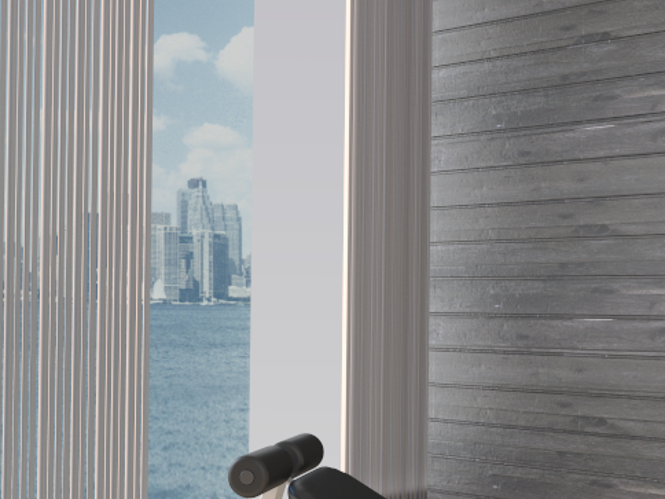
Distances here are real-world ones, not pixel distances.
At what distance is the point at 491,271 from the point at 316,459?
5.44ft

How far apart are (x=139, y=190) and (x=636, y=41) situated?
1.67m

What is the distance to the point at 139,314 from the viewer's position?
4.02 metres

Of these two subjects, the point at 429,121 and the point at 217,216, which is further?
the point at 217,216

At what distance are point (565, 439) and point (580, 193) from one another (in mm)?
805

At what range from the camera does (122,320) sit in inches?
157

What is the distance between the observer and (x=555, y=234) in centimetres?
399

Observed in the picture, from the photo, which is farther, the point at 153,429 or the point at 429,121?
the point at 153,429

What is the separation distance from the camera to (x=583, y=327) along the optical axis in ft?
12.8

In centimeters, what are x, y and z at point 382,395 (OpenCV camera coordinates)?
(20, 58, 487)

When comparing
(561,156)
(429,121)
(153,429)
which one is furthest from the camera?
(153,429)

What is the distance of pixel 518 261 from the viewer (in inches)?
161

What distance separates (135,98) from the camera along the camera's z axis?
4.04 metres

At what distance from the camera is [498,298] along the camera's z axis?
4142 mm

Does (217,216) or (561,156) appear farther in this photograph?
(217,216)

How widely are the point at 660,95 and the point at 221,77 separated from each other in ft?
101

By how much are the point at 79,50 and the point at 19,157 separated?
0.42m

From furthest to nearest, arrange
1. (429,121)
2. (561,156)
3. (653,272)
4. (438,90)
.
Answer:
1. (429,121)
2. (438,90)
3. (561,156)
4. (653,272)

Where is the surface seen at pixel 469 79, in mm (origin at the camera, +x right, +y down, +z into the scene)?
(481, -596, 4272)

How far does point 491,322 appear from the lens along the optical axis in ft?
13.6

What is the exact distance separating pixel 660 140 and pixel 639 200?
193mm

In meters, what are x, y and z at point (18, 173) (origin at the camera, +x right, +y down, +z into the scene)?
(-0.93, -0.22, 3.73)

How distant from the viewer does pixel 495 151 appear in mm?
4176
